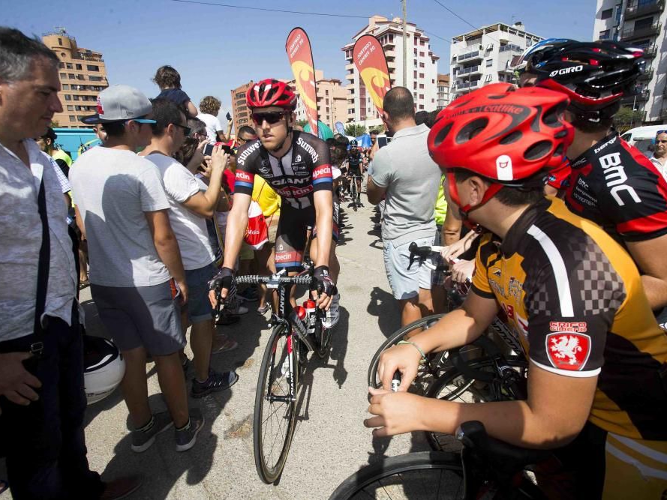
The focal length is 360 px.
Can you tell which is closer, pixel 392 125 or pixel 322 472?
pixel 322 472

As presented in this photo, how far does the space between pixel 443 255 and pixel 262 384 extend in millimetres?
1594

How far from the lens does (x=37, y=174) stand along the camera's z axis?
172 centimetres

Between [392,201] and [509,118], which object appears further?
[392,201]

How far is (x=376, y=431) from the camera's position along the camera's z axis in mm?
1219

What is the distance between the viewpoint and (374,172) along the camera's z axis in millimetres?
3331

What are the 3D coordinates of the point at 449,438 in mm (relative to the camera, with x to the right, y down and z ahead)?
(806, 1307, 2482)

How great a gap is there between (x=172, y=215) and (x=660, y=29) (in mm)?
62003

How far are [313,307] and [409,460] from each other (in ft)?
5.42

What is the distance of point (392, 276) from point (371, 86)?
7.76 metres

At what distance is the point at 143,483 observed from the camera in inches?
98.6

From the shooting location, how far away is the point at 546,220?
1179 millimetres

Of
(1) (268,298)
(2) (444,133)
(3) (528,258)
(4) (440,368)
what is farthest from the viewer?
(1) (268,298)

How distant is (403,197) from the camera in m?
3.29

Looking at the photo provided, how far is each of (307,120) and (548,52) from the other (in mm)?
7231

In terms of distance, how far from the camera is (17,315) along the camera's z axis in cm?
161

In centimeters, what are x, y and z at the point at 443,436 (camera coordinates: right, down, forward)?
(77, 130, 248)

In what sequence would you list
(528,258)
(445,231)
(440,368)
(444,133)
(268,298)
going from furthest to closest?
(268,298) > (445,231) > (440,368) > (444,133) > (528,258)

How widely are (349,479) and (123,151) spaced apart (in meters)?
2.27

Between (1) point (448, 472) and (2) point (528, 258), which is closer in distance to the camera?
(2) point (528, 258)

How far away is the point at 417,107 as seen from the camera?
75.0 m

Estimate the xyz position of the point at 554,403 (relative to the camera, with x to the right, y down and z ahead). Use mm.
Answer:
(640, 444, 1019)

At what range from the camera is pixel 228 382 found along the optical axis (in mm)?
3441
